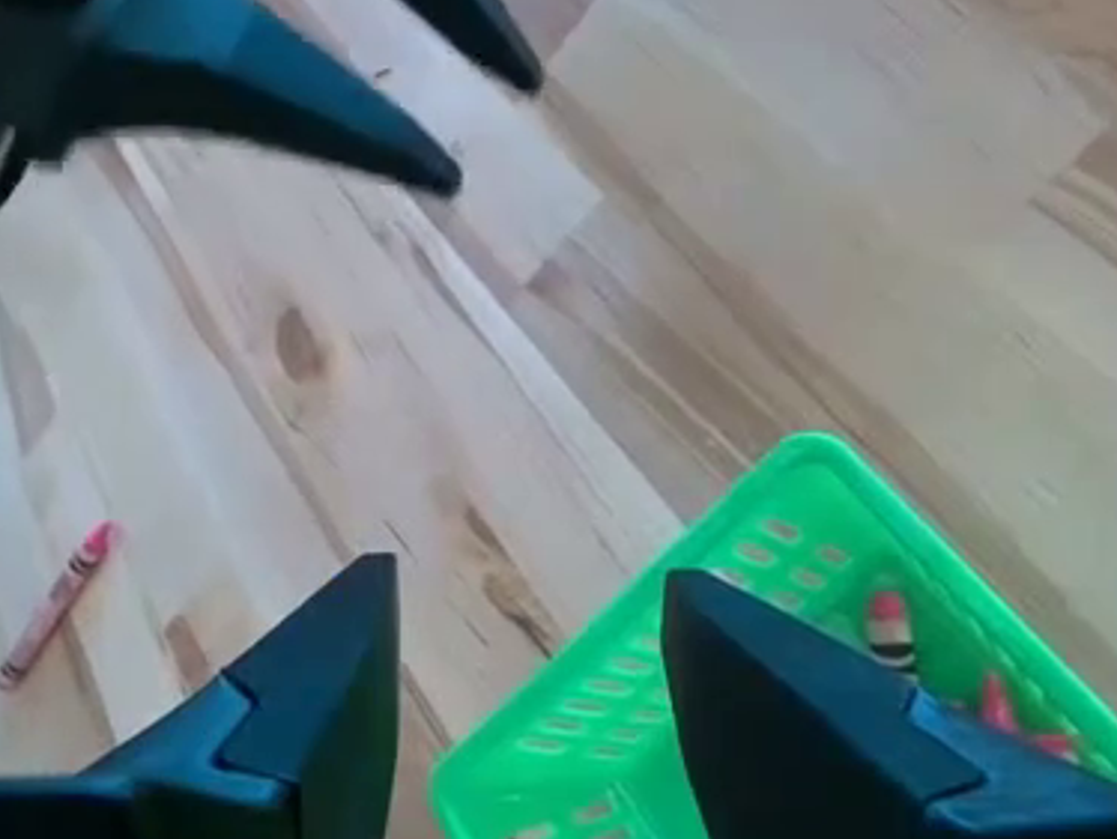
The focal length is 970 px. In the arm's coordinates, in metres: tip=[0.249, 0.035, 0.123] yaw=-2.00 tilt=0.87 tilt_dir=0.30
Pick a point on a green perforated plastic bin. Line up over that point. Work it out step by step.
Green perforated plastic bin: at (559, 792)
Going straight down, the gripper lands at: (896, 642)
Gap right in the picture ≈ -0.071 m
Gap up in the picture ≈ -0.033 m
Picture right, in the arm's axes = (cos(yaw), sin(yaw)) = (cos(-2.00), sin(-2.00)) = (-0.416, -0.909)
Picture up, in the arm's axes = (-sin(yaw), cos(yaw)) = (0.909, -0.416)
Move = gap right × picture right + gap up × picture up = -0.071 × (-0.416, -0.909) + (-0.033) × (0.909, -0.416) = (0.000, 0.078) m
Target = tip + move = (0.249, 0.035) + (0.000, 0.078) = (0.249, 0.113) m
Distance to move = √(0.000² + 0.078²) = 0.078 m
Lined up before moving (within 0.02 m)? 0.078 ≥ 0.02, so no
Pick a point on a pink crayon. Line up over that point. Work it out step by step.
Pink crayon: at (97, 544)
Going straight down, the gripper lands at: (896, 642)
Gap right in the picture ≈ -0.294 m
Gap up in the picture ≈ 0.044 m
Picture right, in the arm's axes = (cos(yaw), sin(yaw)) = (cos(-2.00), sin(-2.00)) = (-0.416, -0.909)
Picture up, in the arm's axes = (-sin(yaw), cos(yaw)) = (0.909, -0.416)
Move = gap right × picture right + gap up × picture up = -0.294 × (-0.416, -0.909) + 0.044 × (0.909, -0.416) = (0.162, 0.249) m
Target = tip + move = (0.249, 0.035) + (0.162, 0.249) = (0.411, 0.284) m
Distance to move = √(0.162² + 0.249²) = 0.297 m
Lined up before moving (within 0.02 m)? 0.297 ≥ 0.02, so no
